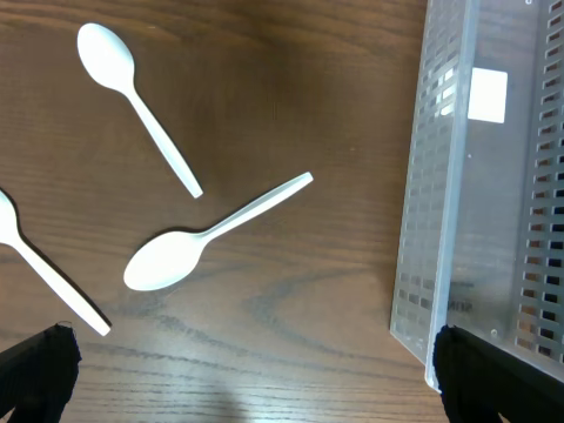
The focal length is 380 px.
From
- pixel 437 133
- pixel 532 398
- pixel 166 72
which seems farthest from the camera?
pixel 166 72

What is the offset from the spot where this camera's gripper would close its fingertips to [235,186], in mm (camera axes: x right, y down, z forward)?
(-30, -54, 215)

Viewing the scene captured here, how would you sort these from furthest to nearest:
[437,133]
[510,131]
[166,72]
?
[510,131], [166,72], [437,133]

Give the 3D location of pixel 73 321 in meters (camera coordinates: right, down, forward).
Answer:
(-0.165, 0.087, 0.288)

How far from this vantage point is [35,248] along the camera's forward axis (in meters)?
0.286

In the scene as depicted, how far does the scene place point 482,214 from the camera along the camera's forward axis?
13.28 inches

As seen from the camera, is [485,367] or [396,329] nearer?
[485,367]

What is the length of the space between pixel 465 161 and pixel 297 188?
0.147 m

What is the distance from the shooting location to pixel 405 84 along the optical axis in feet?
1.096

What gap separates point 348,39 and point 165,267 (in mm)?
244

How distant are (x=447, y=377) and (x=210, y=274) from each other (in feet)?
0.763

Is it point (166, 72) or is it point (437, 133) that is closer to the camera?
point (437, 133)

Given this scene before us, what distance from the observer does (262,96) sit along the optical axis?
1.037ft

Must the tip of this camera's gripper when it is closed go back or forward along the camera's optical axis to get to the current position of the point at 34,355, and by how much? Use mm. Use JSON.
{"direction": "back", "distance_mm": 21}

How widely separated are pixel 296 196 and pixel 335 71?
0.366ft

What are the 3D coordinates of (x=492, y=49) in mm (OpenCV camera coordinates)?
(182, -141, 344)

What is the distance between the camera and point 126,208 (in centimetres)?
29.7

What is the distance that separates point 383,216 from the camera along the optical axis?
327 mm

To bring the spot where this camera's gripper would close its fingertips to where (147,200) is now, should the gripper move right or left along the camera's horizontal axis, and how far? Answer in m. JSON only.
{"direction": "left", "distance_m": 0.100}

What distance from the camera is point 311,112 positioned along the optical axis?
321mm

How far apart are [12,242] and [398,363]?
0.327 m

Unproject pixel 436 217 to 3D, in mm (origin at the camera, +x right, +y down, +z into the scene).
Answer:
(102, 4, 261)

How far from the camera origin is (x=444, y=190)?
0.822 ft

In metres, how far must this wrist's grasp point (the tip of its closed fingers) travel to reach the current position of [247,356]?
0.228

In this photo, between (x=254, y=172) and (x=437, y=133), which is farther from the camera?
(x=254, y=172)

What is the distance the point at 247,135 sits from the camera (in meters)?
0.313

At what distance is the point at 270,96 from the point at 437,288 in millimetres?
193
